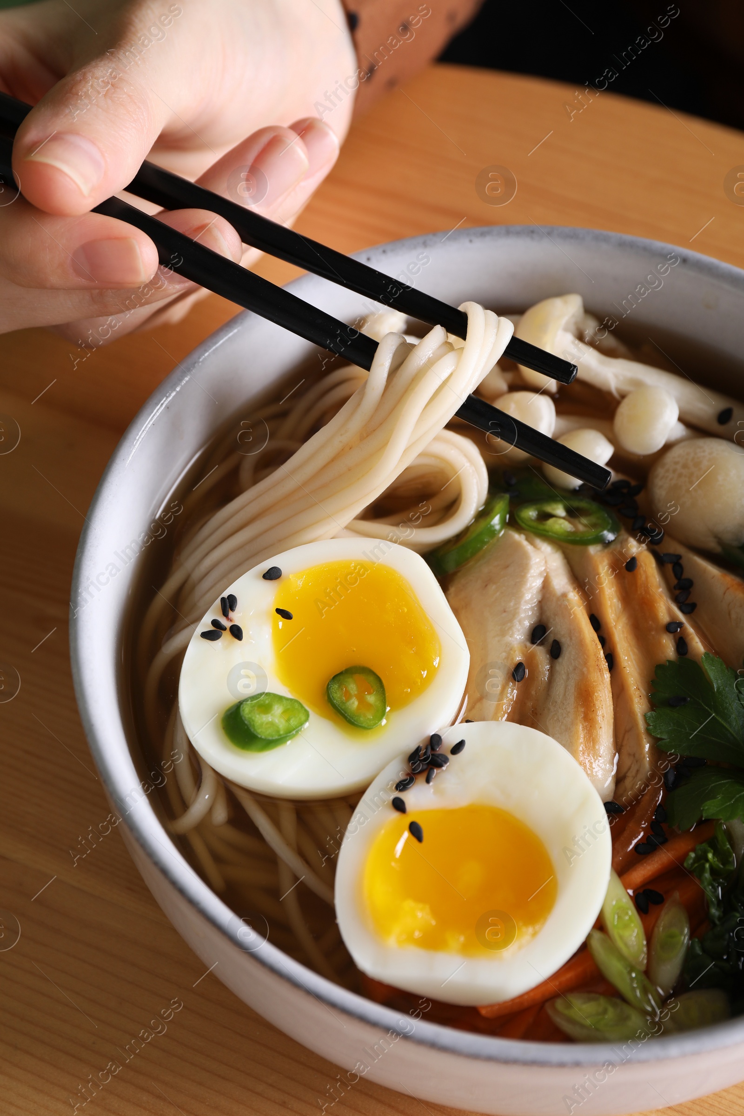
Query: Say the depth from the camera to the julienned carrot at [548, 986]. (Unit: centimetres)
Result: I'd estimate 20.0 cm.
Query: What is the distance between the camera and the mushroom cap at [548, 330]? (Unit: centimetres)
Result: Roughly 25.8 cm.
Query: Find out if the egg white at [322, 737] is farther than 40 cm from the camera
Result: No.
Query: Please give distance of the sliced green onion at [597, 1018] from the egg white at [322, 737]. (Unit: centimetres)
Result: It's about 6.4 cm.
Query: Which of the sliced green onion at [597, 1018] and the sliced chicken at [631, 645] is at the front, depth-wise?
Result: Closer: the sliced green onion
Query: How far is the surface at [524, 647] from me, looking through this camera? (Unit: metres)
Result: The surface at [524, 647] sits about 0.237 m away.
